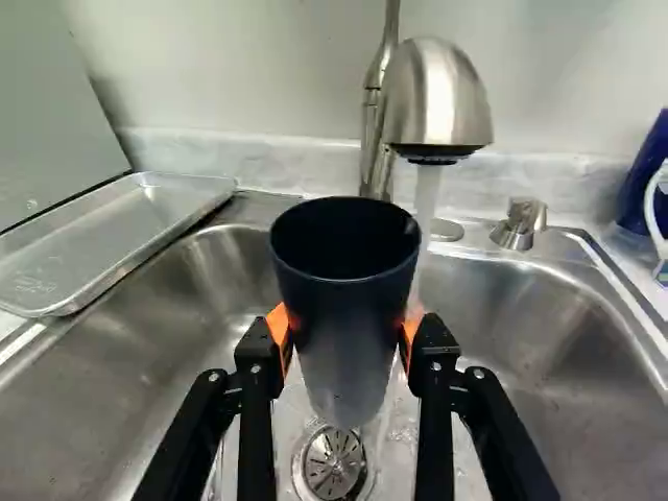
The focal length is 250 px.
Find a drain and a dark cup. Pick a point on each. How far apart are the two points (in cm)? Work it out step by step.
Drain: pixel (332, 470), depth ~ 33.0 cm
Dark cup: pixel (344, 251), depth ~ 17.9 cm
Gap in the image plane ~ 28.6 cm
Depth gap = 33.0 - 17.9 = 15.1 cm
Total distance = sqrt(gap in the image plane**2 + depth gap**2) = sqrt(28.6**2 + 15.1**2) = 32.3 cm
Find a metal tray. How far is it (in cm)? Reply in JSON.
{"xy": [68, 255], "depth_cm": 32.0}
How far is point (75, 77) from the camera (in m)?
0.36
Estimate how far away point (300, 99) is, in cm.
39.7
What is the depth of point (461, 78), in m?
0.11
